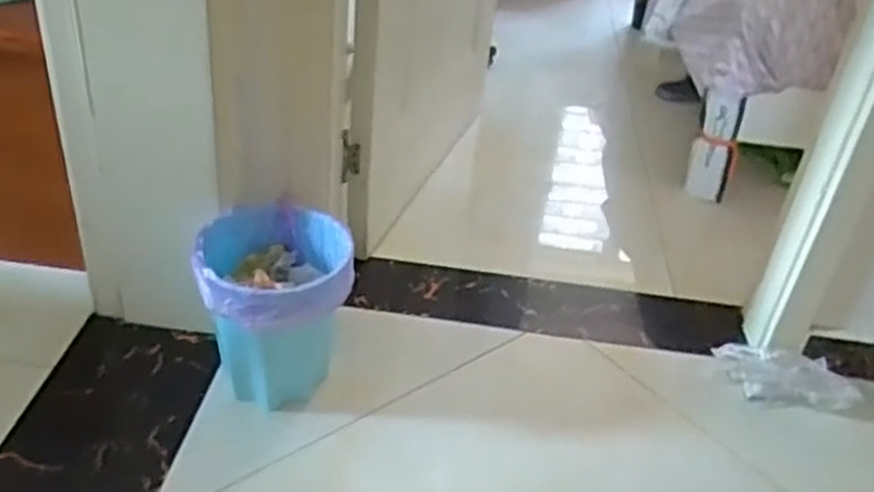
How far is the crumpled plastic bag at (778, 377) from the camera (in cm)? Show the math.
Edges: (721, 369), (861, 391)
True size ≈ 24.0 cm
Size in the image = √((861 - 721)² + (391 - 369)²) = 142 px
Focal length ≈ 820 px
Depth = focal length · true size / size in the image = 820 · 24.0 / 142 = 138.6 cm
